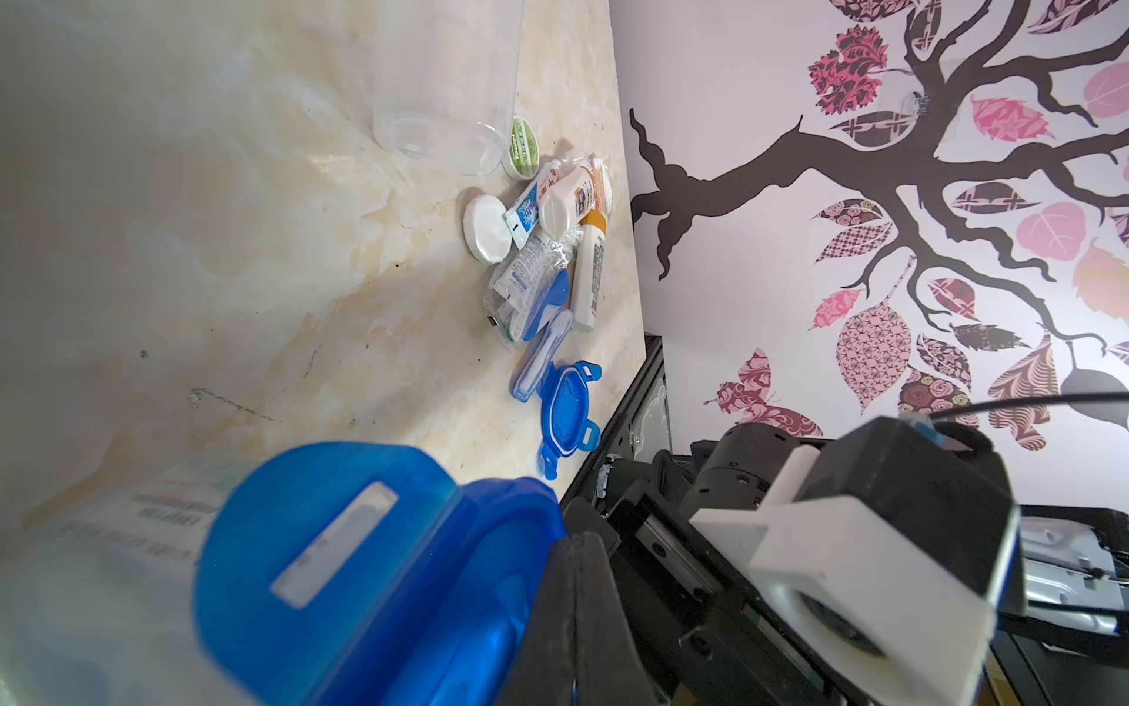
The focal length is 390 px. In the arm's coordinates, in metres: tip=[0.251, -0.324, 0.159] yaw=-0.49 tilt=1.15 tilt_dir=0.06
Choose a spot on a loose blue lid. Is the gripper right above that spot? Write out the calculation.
Loose blue lid: pixel (567, 416)
Going straight down, the gripper lands at: (255, 475)
Gap right in the picture ≈ 0.281 m
Gap up in the picture ≈ -0.015 m, ignoring height (the point only appears above the landing spot because of the viewpoint)
Picture right, in the arm's axes = (cos(yaw), sin(yaw)) = (cos(-0.49), sin(-0.49)) = (0.882, -0.471)
Picture up, in the arm's axes = (-sin(yaw), cos(yaw)) = (0.471, 0.882)
Move = gap right × picture right + gap up × picture up = 0.281 × (0.882, -0.471) + (-0.015) × (0.471, 0.882) = (0.241, -0.146) m
Goal = tip + move = (0.251, -0.324) + (0.241, -0.146) = (0.492, -0.470) m
Length of the move = √(0.241² + (-0.146)²) = 0.282 m
Lined up (within 0.02 m)? 0.282 ≥ 0.02, so no
